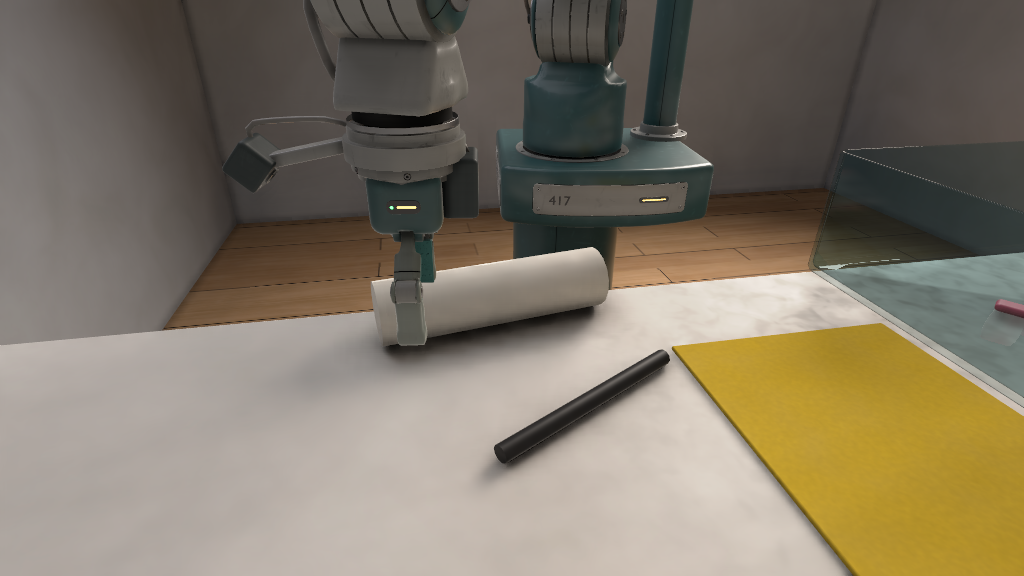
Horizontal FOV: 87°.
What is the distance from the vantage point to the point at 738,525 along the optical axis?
32.5 centimetres

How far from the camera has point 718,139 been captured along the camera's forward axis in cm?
311.9

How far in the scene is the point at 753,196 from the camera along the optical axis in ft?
10.670

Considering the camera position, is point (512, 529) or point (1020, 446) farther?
point (1020, 446)

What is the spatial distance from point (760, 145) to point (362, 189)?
230.6cm

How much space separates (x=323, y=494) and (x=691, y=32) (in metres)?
3.057

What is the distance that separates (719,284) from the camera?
0.603 m

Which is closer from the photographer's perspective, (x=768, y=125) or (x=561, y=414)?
(x=561, y=414)

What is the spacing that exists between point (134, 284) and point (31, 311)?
486 millimetres

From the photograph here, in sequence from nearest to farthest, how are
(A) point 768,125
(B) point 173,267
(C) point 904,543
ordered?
(C) point 904,543
(B) point 173,267
(A) point 768,125

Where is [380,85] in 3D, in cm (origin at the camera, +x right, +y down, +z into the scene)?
(-6.7, -10.3, 27.6)

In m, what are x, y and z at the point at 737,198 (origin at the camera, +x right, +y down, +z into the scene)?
(1.344, -0.534, 3.218)

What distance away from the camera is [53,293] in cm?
135.6

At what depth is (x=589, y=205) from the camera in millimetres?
715

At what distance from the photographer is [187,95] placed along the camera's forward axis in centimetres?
231.5

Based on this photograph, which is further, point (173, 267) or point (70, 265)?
point (173, 267)

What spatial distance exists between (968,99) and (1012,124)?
0.244 meters

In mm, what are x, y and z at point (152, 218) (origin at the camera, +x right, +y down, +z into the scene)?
(-1270, -246, 1907)

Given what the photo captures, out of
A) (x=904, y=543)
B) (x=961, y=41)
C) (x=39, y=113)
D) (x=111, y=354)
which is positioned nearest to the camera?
(x=904, y=543)

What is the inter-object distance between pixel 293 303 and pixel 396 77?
6.474 ft

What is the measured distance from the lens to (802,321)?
533 mm

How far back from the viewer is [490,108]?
9.167ft

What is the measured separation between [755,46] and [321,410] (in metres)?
3.211
